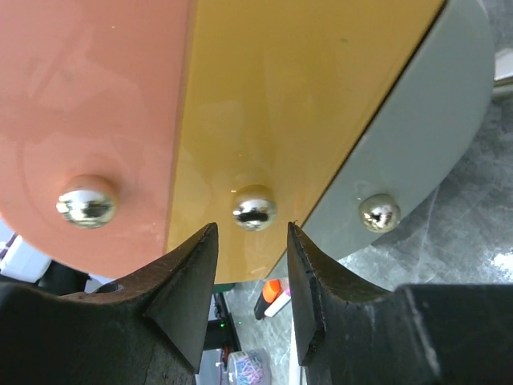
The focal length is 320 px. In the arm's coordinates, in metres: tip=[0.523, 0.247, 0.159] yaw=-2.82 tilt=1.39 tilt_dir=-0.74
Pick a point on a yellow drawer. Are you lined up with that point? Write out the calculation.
Yellow drawer: pixel (304, 96)
Where the gripper would land, going straight down: (389, 232)
Gap right in the image: about 0.040 m, ignoring height (the point only appears left of the landing spot because of the viewpoint)
Gap up in the image: about 0.050 m
Image right, in the arm's axes = (cos(yaw), sin(yaw)) = (cos(-2.82), sin(-2.82)) = (-0.949, -0.316)
Image up, in the arm's axes = (-sin(yaw), cos(yaw)) = (0.316, -0.949)
Move = gap right * image right + gap up * image up = 0.040 * (-0.949, -0.316) + 0.050 * (0.316, -0.949) = (-0.022, -0.060) m
Target = tip + move = (0.523, 0.247) + (-0.022, -0.060) = (0.501, 0.187) m
Length of the move = sqrt((-0.022)^2 + (-0.060)^2) = 0.064 m
Lined up (within 0.02 m)? 0.064 >= 0.02, so no
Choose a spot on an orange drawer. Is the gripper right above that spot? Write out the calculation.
Orange drawer: pixel (88, 88)
Where the gripper would land, going straight down: (389, 232)
Gap right in the image: about 0.028 m, ignoring height (the point only appears left of the landing spot because of the viewpoint)
Gap up in the image: about 0.046 m
Image right, in the arm's axes = (cos(yaw), sin(yaw)) = (cos(-2.82), sin(-2.82)) = (-0.949, -0.316)
Image up, in the arm's axes = (-sin(yaw), cos(yaw)) = (0.316, -0.949)
Move = gap right * image right + gap up * image up = 0.028 * (-0.949, -0.316) + 0.046 * (0.316, -0.949) = (-0.012, -0.053) m
Target = tip + move = (0.523, 0.247) + (-0.012, -0.053) = (0.511, 0.194) m
Length of the move = sqrt((-0.012)^2 + (-0.053)^2) = 0.054 m
Lined up (within 0.02 m)? 0.054 >= 0.02, so no
